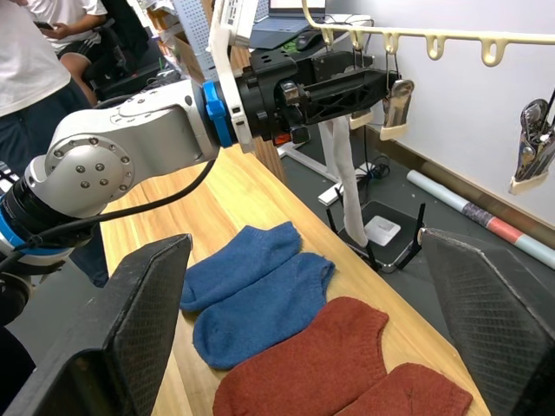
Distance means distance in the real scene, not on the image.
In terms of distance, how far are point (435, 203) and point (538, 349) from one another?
4.144ft

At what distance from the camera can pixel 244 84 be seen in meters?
0.23

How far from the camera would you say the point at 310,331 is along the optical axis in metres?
0.34

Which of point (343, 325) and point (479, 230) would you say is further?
point (479, 230)

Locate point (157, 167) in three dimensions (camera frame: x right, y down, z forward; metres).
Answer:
(-0.088, -0.028, 0.247)

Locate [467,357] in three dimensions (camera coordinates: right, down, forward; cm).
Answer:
(4.5, 3.6, 8.0)

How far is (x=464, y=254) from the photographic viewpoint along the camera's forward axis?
0.08 m

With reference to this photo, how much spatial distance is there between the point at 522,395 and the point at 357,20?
3.813 feet

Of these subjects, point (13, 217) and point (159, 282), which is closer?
point (159, 282)

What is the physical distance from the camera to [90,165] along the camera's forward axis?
0.23 meters

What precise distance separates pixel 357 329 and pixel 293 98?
8.92 inches

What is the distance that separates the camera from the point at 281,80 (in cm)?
23.3

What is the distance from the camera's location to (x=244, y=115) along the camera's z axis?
0.23m

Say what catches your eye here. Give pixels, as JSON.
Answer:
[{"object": "grey sock", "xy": [346, 195]}]

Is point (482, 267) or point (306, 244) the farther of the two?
point (306, 244)

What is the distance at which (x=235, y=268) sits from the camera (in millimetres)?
430

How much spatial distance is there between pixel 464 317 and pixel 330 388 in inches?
10.07

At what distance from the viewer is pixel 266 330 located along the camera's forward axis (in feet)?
1.16
